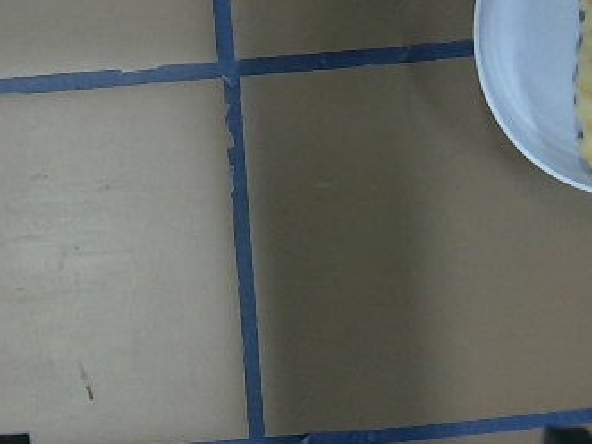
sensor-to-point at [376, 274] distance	528 mm
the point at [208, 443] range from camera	551 mm
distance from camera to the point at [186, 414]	544 mm
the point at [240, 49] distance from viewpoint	476 mm
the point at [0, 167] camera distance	484 mm
